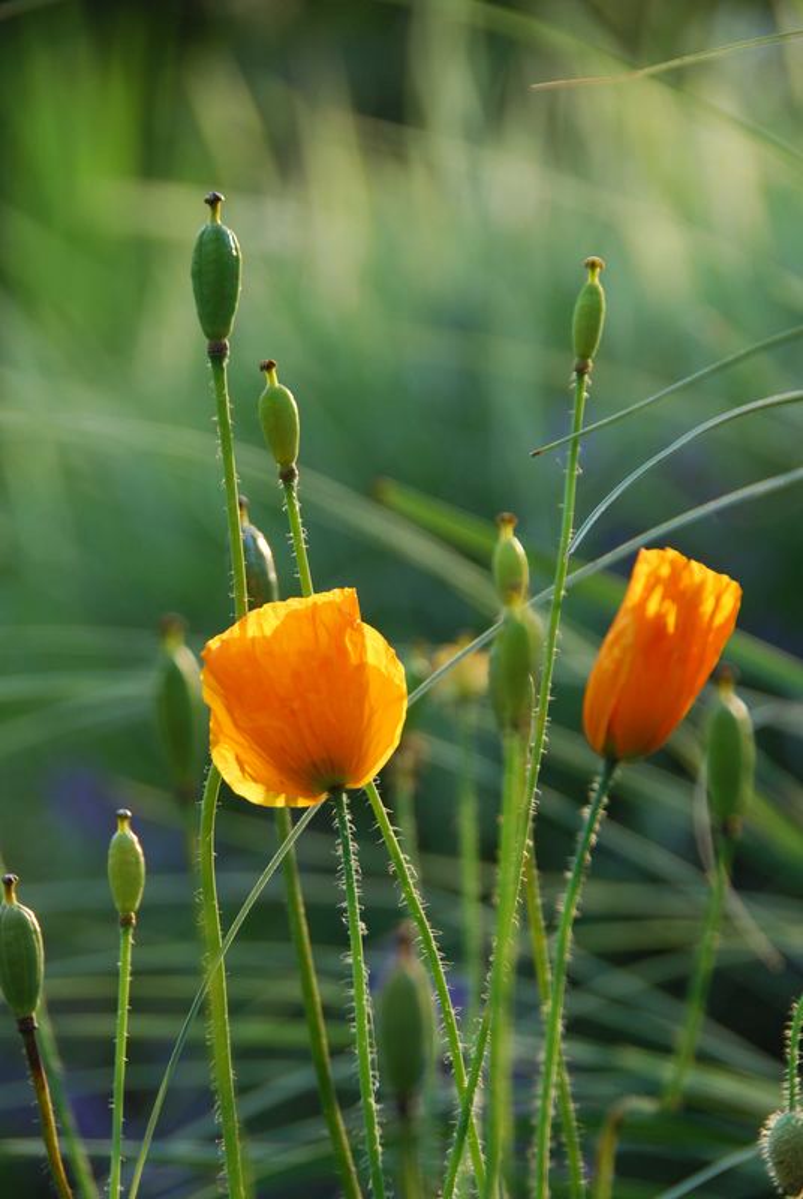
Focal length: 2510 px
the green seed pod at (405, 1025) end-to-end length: 3 centimeters
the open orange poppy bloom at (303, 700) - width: 4 centimeters
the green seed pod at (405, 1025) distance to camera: 41 centimeters
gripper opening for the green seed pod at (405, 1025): 1 centimeter
